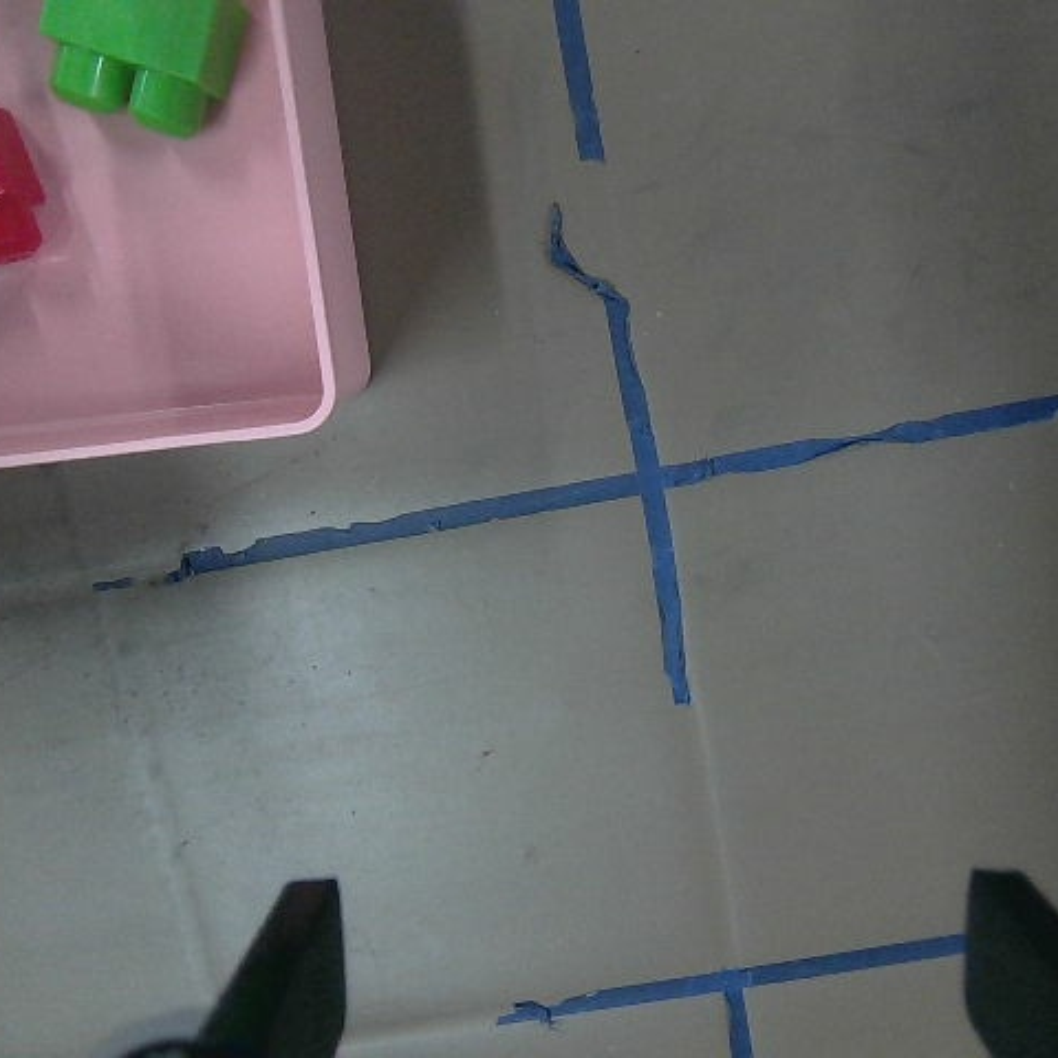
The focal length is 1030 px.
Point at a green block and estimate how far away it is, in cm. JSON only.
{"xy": [150, 56], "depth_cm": 38.4}
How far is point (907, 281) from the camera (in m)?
0.426
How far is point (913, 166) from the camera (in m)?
0.419
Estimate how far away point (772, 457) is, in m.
0.440
